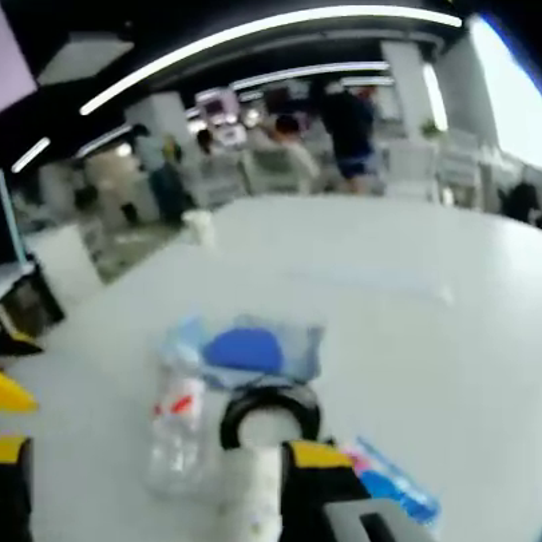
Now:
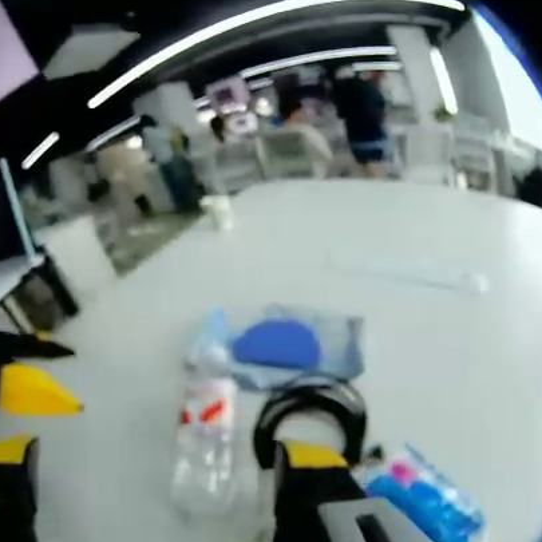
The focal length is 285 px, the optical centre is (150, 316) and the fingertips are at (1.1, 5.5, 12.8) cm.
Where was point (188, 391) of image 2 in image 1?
[162, 389]
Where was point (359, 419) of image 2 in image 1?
[314, 415]
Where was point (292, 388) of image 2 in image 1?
[254, 388]
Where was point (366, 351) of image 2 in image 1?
[323, 356]
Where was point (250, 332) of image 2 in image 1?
[220, 339]
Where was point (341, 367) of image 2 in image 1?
[300, 370]
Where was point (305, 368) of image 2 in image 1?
[268, 370]
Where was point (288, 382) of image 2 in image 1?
[251, 382]
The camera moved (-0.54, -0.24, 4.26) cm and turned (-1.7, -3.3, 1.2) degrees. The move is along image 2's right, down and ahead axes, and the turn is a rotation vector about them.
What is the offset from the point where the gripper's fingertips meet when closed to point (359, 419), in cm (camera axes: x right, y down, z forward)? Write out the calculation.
Match in image 1: (314, 415)
Lens distortion: too large to triangulate
Depth by eye ≈ 19.5 cm
Right of the camera ≈ 18.9 cm
Down from the camera ≈ 9.3 cm
Offset = (right, down, depth) - fingertips = (18.9, 9.3, 19.5) - (1.1, 5.5, 12.8) = (17.8, 3.8, 6.7) cm
Would closing now pinch that exact spot? no
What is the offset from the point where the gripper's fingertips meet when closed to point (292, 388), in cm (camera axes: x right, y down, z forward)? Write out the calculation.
Match in image 1: (254, 388)
Lens distortion: too large to triangulate
Depth by eye ≈ 26.2 cm
Right of the camera ≈ 14.6 cm
Down from the camera ≈ 7.4 cm
Offset = (right, down, depth) - fingertips = (14.6, 7.4, 26.2) - (1.1, 5.5, 12.8) = (13.5, 1.9, 13.4) cm
Would closing now pinch that exact spot? no
